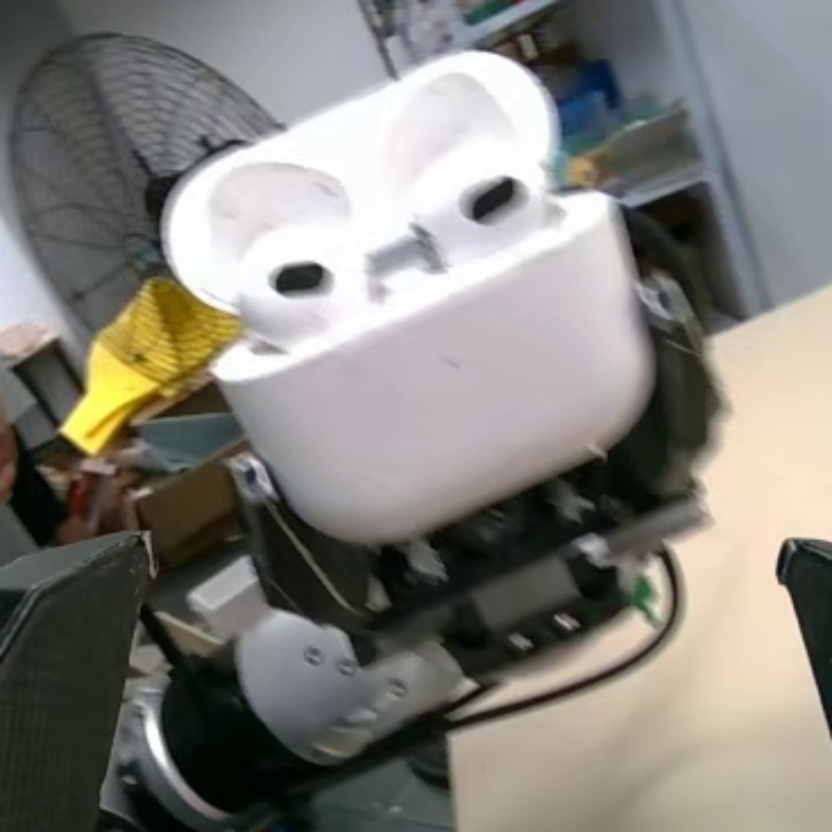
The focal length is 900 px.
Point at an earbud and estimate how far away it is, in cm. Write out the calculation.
Location: (304, 279)
Edge pixels: (240, 312), (354, 251)
Size in pixels = sqrt((354 - 240)**2 + (312 - 251)**2) = 129 px
Actual size ~ 1.6 cm
Depth = focal length * actual size / size in pixels = 900 * 1.6 / 129 = 11.2 cm
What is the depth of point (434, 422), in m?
0.11
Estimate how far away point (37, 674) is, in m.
0.07
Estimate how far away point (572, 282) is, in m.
0.10
